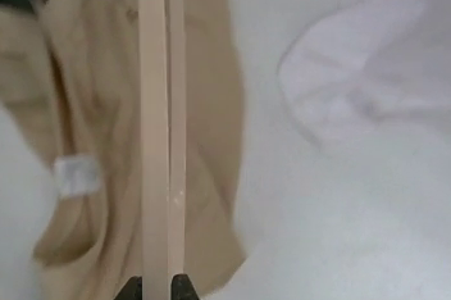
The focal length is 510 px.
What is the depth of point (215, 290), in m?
0.438
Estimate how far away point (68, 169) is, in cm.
42.7
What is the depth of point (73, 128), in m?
0.432
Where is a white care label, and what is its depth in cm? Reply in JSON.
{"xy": [78, 177], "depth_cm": 42.5}
